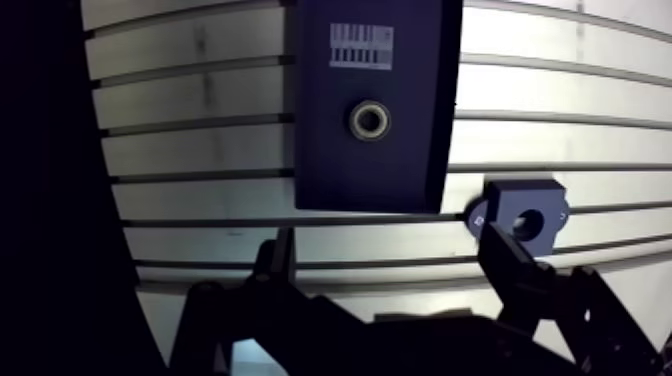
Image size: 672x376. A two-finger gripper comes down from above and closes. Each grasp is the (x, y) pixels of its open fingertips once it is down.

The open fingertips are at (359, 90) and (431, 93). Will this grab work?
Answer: No

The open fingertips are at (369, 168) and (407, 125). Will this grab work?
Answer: No

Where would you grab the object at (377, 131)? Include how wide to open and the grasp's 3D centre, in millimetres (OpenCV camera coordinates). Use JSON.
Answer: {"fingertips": [[338, 134], [400, 107]], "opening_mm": 57, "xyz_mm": [40, -59, 312]}

